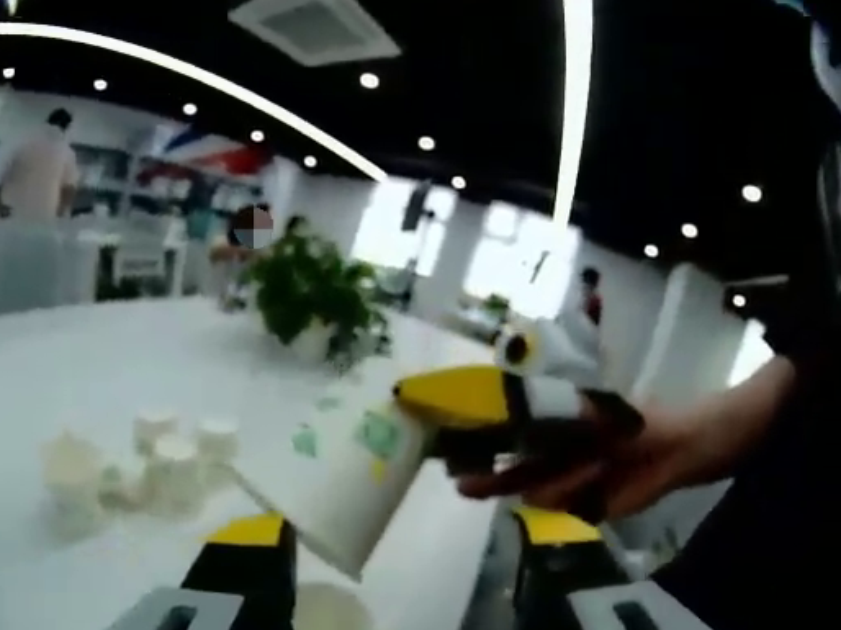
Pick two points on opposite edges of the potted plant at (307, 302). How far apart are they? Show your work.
Physical span ≈ 29.9 cm
Endpoints: (263, 322), (374, 273)
Span in pixels = √((374 - 263)² + (322 - 273)²) = 121 px
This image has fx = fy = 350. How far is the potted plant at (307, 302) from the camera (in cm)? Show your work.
Distance from the camera = focal length · physical span / span in pixels = 350 · 29.9 / 121 = 86.5 cm
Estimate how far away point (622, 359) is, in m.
4.442
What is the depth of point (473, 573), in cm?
37.5
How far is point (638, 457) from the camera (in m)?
0.188
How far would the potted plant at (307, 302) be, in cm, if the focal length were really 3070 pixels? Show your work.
Distance from the camera = focal length · physical span / span in pixels = 3070 · 29.9 / 121 = 758.6 cm
